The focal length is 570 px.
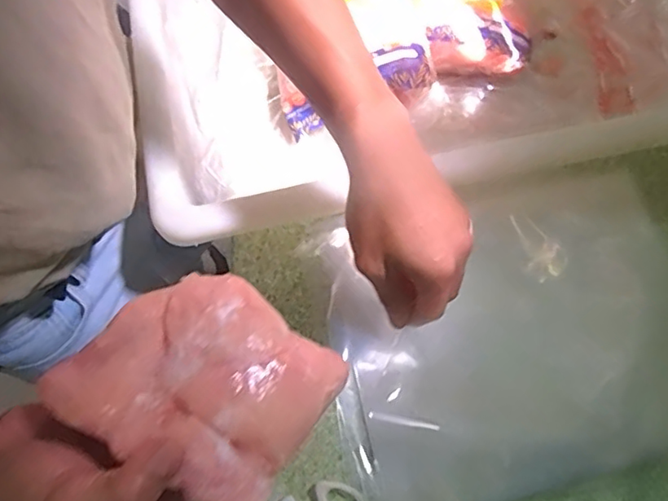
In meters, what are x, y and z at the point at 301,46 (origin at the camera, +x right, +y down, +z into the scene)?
(-0.020, -0.123, 0.343)

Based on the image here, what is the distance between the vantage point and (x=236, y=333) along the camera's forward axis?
344 millimetres

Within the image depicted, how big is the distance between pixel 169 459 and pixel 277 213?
221 millimetres

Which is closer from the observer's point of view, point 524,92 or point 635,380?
point 635,380

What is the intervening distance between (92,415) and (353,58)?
0.822ft

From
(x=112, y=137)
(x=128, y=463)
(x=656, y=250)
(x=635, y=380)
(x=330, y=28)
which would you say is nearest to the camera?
(x=128, y=463)

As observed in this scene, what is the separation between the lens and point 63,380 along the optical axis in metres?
0.314

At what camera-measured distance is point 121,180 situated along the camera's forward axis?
16.11 inches

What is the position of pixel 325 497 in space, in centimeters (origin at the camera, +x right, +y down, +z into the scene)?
(-0.6, 19.4, 45.2)

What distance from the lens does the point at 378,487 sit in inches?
17.91

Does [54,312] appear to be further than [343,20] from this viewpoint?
Yes

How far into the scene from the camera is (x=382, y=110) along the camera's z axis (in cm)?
35.4

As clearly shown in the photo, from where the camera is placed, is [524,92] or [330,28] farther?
[524,92]

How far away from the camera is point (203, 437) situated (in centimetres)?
31.9

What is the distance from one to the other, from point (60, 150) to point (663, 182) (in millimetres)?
521

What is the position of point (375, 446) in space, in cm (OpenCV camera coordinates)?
(3.4, 15.9, 46.2)

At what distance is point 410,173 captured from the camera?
0.359 meters

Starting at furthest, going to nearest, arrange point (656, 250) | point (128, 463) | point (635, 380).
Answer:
point (656, 250)
point (635, 380)
point (128, 463)

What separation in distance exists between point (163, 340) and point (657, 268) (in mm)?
427

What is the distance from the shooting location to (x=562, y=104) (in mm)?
548

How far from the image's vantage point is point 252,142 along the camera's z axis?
582 mm

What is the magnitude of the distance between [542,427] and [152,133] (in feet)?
1.326

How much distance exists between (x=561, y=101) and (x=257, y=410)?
42.3 cm
